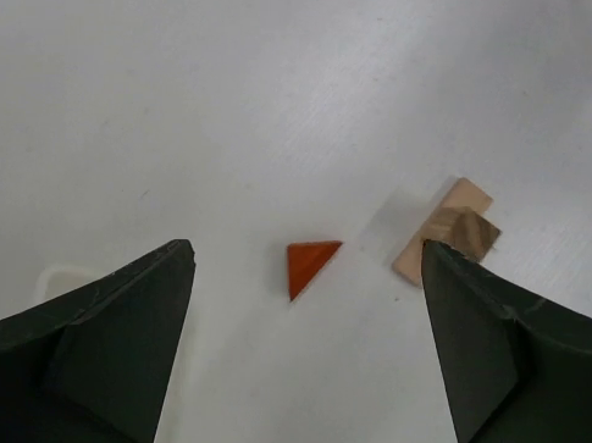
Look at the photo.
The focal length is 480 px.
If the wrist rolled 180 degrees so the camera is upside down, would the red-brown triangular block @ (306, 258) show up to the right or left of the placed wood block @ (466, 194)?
right
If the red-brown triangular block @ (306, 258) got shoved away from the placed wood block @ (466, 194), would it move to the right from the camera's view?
no
